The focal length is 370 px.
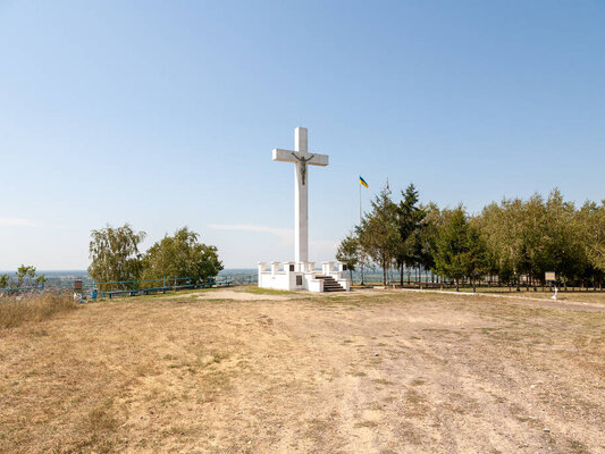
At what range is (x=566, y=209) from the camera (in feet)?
126

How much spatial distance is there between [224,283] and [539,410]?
31999 millimetres

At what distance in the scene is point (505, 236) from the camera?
28179mm

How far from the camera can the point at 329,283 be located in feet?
88.9

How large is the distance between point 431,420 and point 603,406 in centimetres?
274

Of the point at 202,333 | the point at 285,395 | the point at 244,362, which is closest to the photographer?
the point at 285,395

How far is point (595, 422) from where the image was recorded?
16.4 feet

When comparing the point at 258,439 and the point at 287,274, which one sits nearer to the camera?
the point at 258,439

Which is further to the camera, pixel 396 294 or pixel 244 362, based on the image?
pixel 396 294

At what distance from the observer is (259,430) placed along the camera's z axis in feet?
16.4

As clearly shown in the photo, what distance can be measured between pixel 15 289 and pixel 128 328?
40.6ft

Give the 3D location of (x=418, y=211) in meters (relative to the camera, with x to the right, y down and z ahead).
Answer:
(10.76, -1.39, 34.17)

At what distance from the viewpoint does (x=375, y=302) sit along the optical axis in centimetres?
1960

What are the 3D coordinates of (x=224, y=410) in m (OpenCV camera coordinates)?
(-1.22, 2.85, 5.71)

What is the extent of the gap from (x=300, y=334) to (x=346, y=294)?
13561 millimetres

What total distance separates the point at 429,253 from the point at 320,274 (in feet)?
36.1

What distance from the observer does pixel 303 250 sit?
27.8 m

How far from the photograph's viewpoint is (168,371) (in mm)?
7536

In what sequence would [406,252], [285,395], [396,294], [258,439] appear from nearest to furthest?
[258,439] → [285,395] → [396,294] → [406,252]

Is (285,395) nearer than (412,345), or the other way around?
(285,395)

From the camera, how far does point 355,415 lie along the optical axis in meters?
5.37

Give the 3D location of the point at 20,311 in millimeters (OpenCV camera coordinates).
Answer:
(-10144, 3059, 13232)

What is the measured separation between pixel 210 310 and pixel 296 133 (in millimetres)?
17059
